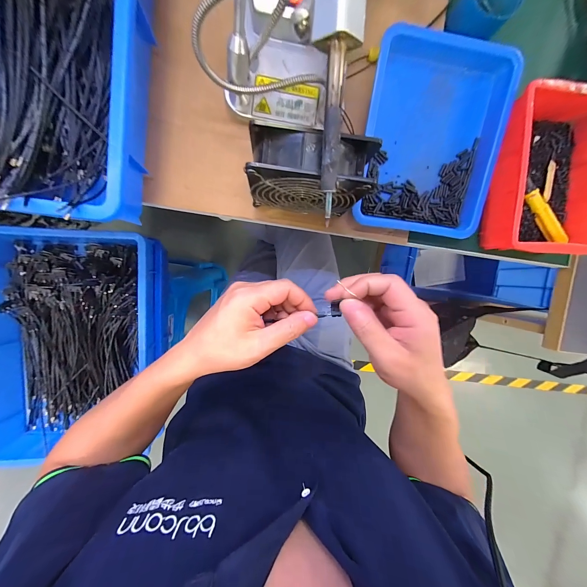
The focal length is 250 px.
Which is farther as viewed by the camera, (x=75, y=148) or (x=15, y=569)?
(x=75, y=148)

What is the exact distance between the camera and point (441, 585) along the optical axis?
187mm

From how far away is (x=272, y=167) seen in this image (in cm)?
21.5

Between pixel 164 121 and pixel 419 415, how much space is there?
0.462 metres

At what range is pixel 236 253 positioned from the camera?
3.105 feet

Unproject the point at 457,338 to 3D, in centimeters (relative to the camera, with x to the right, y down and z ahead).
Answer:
(40.6, 11.2, 61.7)

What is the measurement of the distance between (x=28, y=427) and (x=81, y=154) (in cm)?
58.5

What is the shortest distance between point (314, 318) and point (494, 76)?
37.6 cm

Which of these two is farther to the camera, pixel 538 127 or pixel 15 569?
pixel 538 127

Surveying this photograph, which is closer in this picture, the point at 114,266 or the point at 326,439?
the point at 326,439

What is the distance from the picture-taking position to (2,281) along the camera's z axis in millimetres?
468

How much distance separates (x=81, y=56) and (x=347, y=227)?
346 mm

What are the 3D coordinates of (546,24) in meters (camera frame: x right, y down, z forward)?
(0.353, -0.375, 0.346)

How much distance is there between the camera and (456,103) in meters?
0.309

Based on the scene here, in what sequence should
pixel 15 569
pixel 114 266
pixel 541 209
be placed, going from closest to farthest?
pixel 15 569 → pixel 541 209 → pixel 114 266

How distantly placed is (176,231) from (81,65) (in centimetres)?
84.5

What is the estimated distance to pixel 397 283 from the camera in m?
0.212

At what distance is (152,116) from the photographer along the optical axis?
305 mm

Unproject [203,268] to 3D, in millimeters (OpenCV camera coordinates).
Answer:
(-342, -97, 946)

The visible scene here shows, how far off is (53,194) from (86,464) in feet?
0.934

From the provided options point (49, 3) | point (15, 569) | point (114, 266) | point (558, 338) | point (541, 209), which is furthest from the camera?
point (114, 266)

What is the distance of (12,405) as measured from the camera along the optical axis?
1.634ft

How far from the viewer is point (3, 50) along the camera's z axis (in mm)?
235
